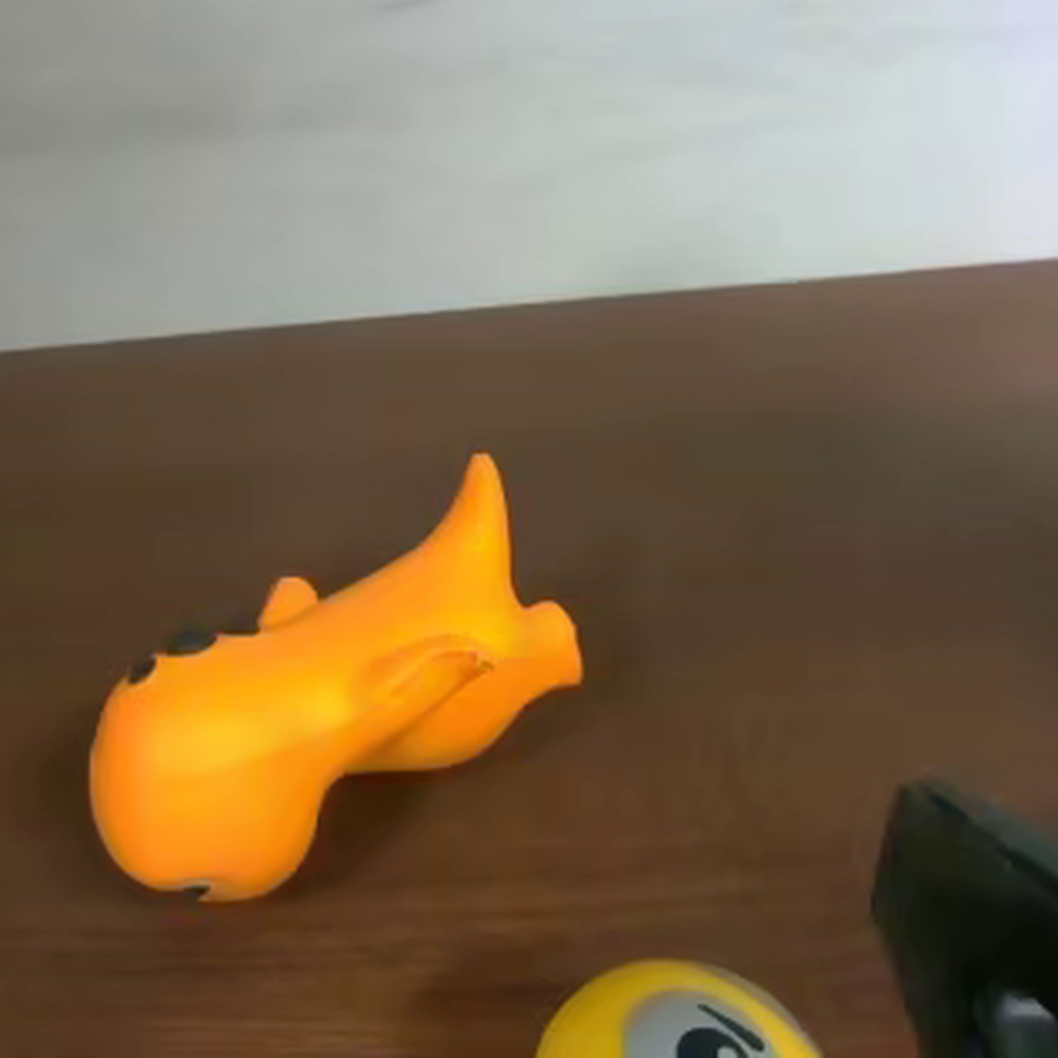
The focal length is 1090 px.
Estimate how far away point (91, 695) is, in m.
0.377
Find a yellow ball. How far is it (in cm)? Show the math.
Location: (662, 1009)
Endpoints: (562, 1009), (782, 1009)
Apparent size = 782 - 562 = 220 px
Actual size ≈ 4.1 cm
Distance from the camera = focal length · actual size / apparent size = 1090 · 4.1 / 220 = 20.3 cm
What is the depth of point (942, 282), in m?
0.576
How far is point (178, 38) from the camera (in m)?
0.565
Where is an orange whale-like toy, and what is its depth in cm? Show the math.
Location: (382, 675)
Endpoints: (104, 836), (512, 588)
Apparent size = √((512 - 104)² + (836 - 588)²) = 477 px
Actual size ≈ 12.8 cm
Distance from the camera = focal length · actual size / apparent size = 1090 · 12.8 / 477 = 29.2 cm
